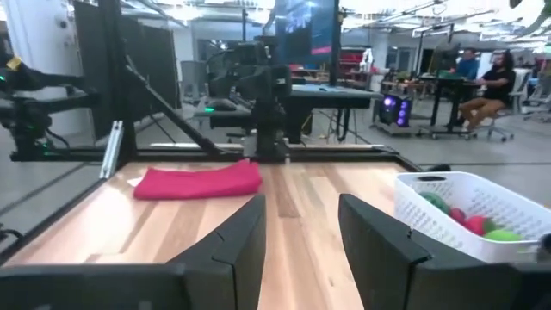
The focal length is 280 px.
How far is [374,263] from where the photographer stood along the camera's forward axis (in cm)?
7.5

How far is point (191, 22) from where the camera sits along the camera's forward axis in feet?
14.030

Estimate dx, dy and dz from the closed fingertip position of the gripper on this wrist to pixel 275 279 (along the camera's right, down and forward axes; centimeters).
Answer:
(-1.3, 13.2, 23.4)

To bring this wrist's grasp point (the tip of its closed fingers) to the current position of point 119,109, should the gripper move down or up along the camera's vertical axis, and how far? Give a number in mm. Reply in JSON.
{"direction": "up", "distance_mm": 132}

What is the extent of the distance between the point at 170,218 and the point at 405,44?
5.112m

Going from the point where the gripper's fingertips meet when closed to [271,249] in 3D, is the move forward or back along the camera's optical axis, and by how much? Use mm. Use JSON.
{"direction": "forward", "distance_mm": 289}

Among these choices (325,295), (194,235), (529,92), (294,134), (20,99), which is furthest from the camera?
(529,92)

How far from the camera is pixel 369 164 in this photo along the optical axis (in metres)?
0.765

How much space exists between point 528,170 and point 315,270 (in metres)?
3.963

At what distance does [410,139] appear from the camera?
13.987 ft

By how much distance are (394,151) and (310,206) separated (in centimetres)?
41.4

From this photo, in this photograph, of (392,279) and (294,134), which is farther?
(294,134)

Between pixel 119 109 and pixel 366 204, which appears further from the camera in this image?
pixel 119 109

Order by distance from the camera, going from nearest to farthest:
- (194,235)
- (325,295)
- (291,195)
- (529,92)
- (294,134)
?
(325,295), (194,235), (291,195), (294,134), (529,92)

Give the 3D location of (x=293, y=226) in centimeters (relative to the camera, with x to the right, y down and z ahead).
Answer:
(2.6, 11.4, 45.9)

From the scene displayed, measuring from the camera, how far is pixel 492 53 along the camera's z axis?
4075 mm

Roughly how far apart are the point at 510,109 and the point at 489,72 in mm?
749

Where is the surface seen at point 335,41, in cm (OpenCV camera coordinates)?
(21.0, -41.4, 100.5)

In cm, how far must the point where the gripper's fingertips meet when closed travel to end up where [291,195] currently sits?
45.9

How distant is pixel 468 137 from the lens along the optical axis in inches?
173.33

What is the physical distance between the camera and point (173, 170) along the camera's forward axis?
62.2cm

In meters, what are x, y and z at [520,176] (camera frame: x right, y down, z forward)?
(2.652, 0.211, 3.017)

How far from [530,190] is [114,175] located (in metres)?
3.494

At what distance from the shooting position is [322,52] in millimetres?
1058

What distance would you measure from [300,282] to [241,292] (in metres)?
0.303

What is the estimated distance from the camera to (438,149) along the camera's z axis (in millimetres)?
3810

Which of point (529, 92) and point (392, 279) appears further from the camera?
point (529, 92)
